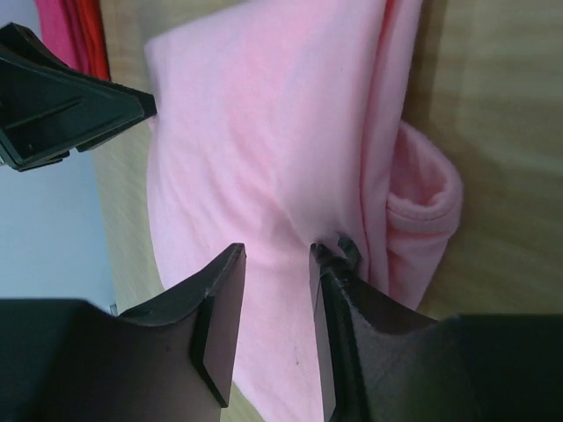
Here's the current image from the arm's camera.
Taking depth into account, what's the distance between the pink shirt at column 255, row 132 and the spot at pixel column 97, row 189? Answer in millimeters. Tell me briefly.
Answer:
approx 627 millimeters
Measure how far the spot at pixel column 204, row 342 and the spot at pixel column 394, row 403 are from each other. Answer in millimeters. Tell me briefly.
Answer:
About 43 millimeters, straight-line.
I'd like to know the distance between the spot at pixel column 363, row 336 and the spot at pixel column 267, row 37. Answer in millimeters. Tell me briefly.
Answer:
Estimated: 132 millimeters.
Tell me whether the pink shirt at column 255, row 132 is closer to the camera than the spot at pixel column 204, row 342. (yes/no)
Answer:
no
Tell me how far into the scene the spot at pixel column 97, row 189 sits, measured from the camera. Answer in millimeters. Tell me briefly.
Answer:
681 millimeters or so.
